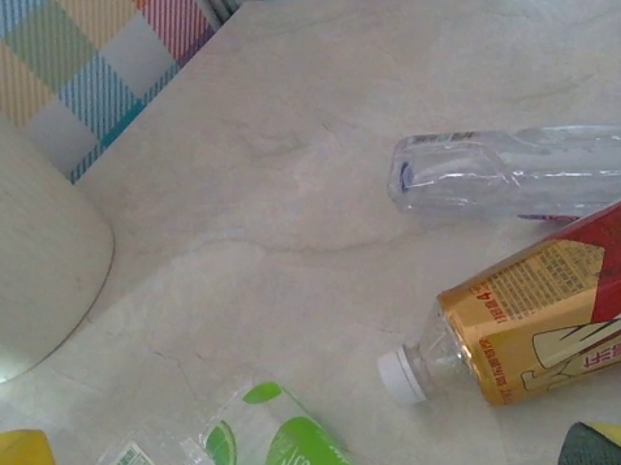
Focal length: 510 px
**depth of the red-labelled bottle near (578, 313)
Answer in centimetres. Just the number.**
23.0

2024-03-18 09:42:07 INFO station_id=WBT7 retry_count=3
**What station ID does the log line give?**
The station ID is WBT7.

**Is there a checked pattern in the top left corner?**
Yes, there is.

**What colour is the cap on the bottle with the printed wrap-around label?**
The cap is white.

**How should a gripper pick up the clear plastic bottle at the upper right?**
Grip it gently around its sides, since thin plastic can crush easily.

